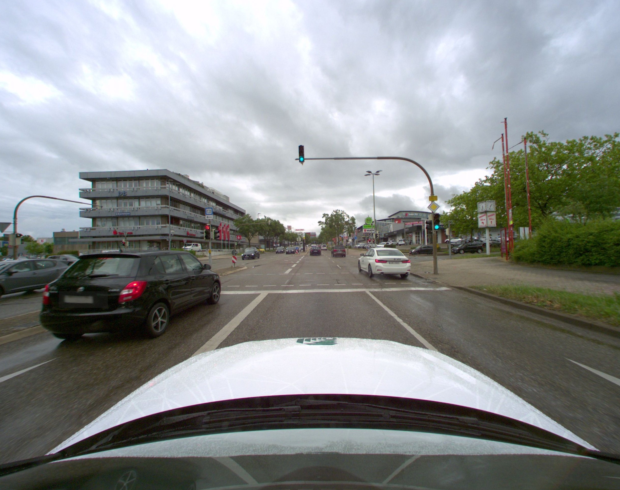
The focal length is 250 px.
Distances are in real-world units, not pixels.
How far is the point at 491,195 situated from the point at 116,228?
210ft

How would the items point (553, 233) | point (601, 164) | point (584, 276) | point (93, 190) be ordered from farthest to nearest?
1. point (93, 190)
2. point (601, 164)
3. point (553, 233)
4. point (584, 276)

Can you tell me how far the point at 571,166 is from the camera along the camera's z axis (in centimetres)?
2042

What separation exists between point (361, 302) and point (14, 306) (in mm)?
10034

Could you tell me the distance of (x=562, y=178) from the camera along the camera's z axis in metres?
20.8

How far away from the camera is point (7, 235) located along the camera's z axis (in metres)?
17.7

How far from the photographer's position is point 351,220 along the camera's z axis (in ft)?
190

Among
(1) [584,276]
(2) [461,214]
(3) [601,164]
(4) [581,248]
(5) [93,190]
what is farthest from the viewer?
(5) [93,190]

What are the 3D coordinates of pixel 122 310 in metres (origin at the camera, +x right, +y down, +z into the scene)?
(-2.91, 1.01, 3.85)

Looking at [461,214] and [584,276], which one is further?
[461,214]

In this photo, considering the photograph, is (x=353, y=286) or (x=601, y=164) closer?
(x=353, y=286)

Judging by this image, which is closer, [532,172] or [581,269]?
[581,269]

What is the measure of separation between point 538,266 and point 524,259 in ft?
4.30

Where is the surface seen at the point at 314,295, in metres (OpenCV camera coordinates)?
(0.13, 1.50, 7.39)

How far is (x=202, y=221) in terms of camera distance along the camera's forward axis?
64.0 m

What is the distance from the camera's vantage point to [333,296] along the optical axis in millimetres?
7271

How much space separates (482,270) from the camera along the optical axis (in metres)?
11.9

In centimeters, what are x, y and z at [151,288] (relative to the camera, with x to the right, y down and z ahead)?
(-259, 70, 404)

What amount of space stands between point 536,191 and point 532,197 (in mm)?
4180

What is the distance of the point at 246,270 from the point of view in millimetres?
15495

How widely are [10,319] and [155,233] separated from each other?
52.2m

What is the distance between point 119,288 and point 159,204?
5502 centimetres

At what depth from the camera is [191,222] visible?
60.9 m
